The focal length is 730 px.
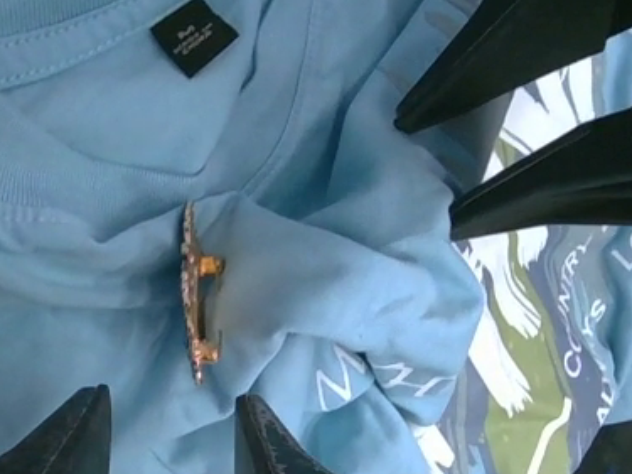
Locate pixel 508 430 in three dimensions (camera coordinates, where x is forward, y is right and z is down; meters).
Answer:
(0.304, 0.077, 0.079)

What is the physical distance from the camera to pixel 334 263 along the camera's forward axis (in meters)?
0.168

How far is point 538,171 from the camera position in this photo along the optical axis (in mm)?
172

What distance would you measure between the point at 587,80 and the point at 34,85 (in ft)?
0.854

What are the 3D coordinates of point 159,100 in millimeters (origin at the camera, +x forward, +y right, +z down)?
(173, -38, -33)

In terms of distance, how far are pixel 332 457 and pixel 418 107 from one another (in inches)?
3.98

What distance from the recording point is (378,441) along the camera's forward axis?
21.3 centimetres

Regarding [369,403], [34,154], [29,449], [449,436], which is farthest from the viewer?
[449,436]

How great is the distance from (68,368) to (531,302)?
21.1 centimetres

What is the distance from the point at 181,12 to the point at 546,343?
21.5cm

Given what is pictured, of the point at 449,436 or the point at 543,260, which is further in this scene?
the point at 543,260

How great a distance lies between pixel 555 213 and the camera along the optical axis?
191 millimetres

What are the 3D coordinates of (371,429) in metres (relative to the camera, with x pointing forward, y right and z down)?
(0.213, 0.016, 0.056)

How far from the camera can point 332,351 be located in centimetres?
19.3

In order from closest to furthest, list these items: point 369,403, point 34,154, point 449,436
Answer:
1. point 34,154
2. point 369,403
3. point 449,436

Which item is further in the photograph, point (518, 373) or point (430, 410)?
point (518, 373)

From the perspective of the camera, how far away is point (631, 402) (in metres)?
0.404

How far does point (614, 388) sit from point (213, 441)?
8.85 inches

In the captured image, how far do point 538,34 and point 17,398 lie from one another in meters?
0.149

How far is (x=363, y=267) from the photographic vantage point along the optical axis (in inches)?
6.62

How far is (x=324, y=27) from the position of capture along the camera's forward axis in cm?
22.2

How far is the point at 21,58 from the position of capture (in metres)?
0.153

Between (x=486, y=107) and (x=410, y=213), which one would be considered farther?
(x=486, y=107)
